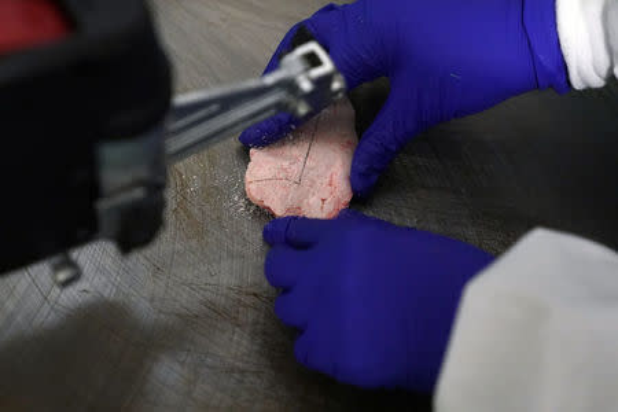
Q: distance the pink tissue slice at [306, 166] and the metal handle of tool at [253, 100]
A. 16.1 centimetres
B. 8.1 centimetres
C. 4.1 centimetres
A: A
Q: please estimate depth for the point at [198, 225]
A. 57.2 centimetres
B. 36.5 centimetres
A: A
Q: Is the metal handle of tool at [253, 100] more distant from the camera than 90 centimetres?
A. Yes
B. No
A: B
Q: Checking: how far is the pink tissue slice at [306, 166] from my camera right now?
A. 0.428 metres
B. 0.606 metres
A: B
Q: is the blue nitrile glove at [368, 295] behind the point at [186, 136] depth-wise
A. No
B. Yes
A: B
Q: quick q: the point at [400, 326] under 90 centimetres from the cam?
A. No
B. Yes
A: B
